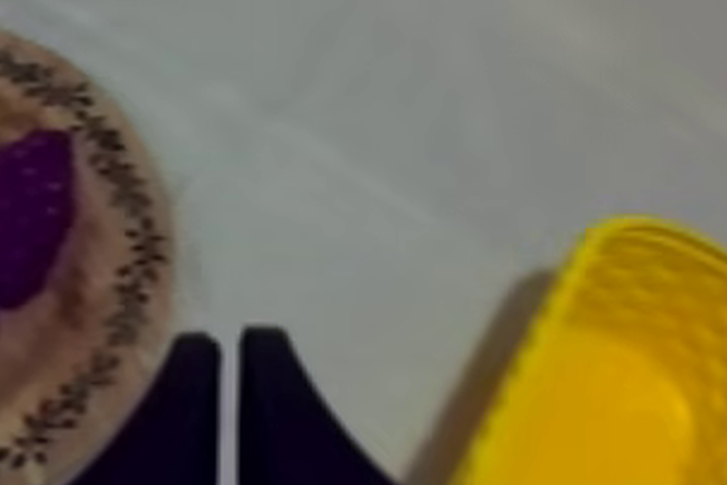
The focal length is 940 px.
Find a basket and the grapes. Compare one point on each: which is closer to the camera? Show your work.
Basket: pixel (646, 414), depth ≈ 49.7 cm
Grapes: pixel (8, 224), depth ≈ 43.8 cm
Compare the depths: 43.8 < 49.7
Answer: grapes
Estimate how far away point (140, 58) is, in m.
0.56
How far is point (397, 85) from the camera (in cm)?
59.3
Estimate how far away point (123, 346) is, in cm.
45.4
